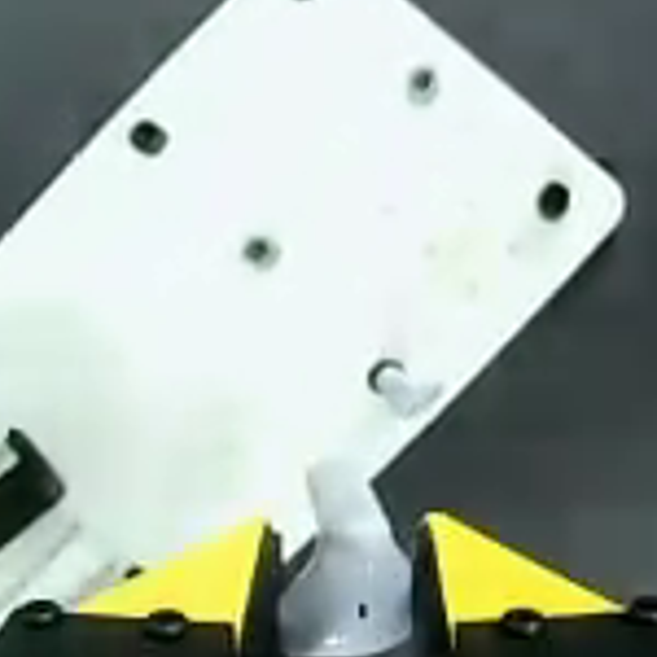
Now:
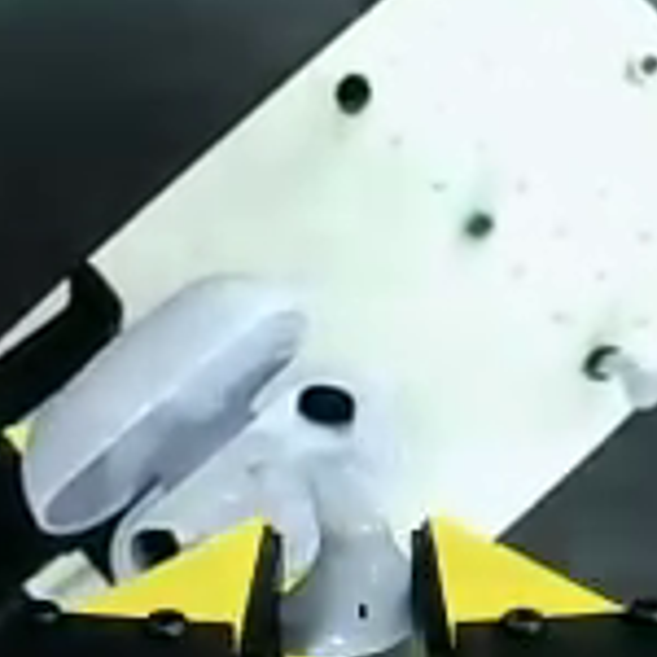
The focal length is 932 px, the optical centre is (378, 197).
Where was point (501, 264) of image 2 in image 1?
[287, 287]
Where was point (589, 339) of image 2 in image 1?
[373, 353]
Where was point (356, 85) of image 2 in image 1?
[150, 131]
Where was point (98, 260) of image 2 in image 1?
out of view
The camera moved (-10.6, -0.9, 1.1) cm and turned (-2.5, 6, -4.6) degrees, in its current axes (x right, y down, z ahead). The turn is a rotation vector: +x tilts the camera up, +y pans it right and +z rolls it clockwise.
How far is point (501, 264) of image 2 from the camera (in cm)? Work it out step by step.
In image 1: (287, 287)
Lens distortion: small
Without the rotation = (287, 287) rotated by (2.5, -6, 4.6) degrees = (182, 236)
Parallax in x = 182 - 501 = -319 px
Pixels from centre = 182 - 378 = -196 px
Depth = (focal length * move right - pixels from centre * move ahead) / parallax = (932 * (-10.6) - (-196) * 1.1) / (-319) = (-9879.2 - (-215.6)) / (-319) = -9663.6 / (-319) = 30.3 cm
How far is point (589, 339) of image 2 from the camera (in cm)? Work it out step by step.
In image 1: (373, 353)
Lens distortion: small
Without the rotation = (373, 353) rotated by (2.5, -6, 4.6) degrees = (265, 308)
Parallax in x = 265 - 589 = -324 px
Pixels from centre = 265 - 378 = -113 px
Depth = (focal length * move right - pixels from centre * move ahead) / parallax = (932 * (-10.6) - (-113) * 1.1) / (-324) = (-9879.2 - (-124.3)) / (-324) = -9754.9 / (-324) = 30.1 cm
